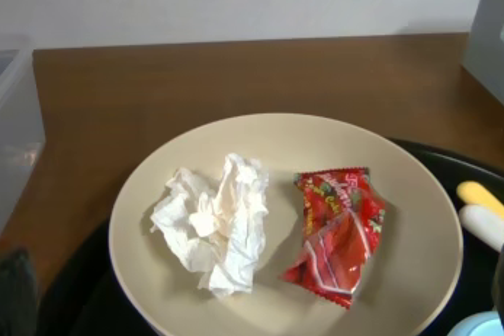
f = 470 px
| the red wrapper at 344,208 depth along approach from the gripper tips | 17 centimeters |
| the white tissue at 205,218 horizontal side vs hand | left |
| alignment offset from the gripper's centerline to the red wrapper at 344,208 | right: 5 centimeters, then down: 12 centimeters |
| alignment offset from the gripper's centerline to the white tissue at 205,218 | left: 4 centimeters, then down: 11 centimeters |
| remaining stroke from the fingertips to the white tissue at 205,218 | 15 centimeters |
